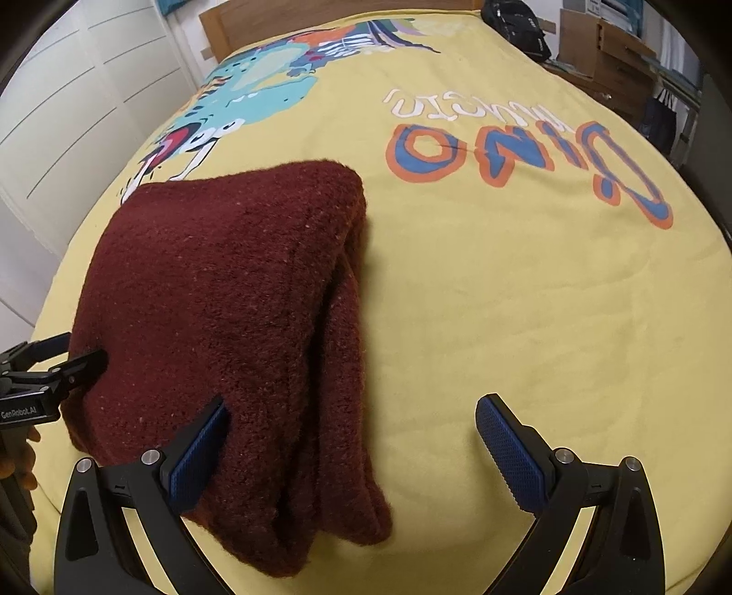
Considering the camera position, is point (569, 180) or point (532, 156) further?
point (532, 156)

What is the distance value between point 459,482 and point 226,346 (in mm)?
127

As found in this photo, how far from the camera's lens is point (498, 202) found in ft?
0.633

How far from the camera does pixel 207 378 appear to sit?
0.336 ft

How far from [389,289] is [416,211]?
7.1 centimetres

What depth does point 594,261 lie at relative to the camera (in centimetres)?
15.5

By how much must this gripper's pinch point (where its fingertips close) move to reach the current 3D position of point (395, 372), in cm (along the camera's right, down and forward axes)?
(1.8, -0.4, 2.3)

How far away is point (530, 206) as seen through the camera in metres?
0.186

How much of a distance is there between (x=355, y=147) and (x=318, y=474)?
28.5 centimetres

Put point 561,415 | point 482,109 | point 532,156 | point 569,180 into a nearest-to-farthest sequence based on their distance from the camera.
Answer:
point 561,415 < point 569,180 < point 532,156 < point 482,109

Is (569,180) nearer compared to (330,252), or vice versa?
(330,252)

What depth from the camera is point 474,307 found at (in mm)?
160

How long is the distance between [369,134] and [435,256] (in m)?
0.187

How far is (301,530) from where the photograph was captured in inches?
3.72

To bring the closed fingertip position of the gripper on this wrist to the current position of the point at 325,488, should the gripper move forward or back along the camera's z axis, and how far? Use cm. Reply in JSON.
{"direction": "back", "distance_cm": 3.1}

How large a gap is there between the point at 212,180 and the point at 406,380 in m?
0.186

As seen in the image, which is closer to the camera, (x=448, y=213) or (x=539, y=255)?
(x=539, y=255)

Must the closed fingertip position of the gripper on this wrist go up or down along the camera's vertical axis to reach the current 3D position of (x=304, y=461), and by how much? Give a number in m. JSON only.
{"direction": "down", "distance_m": 0.025}

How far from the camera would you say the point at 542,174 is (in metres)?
0.199

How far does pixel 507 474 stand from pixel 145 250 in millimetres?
210

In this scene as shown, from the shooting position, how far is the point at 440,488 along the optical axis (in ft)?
0.393

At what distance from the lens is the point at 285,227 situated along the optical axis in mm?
119

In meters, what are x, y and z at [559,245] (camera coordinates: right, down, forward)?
(0.145, -0.050, 0.166)

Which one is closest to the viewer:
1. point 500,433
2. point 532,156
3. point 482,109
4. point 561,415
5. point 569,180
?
point 500,433

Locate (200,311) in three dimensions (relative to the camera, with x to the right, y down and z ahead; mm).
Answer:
(-70, -1, 108)

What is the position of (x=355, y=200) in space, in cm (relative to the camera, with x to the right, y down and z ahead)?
(-0.3, -6.0, 14.3)

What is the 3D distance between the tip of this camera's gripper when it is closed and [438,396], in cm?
4.3
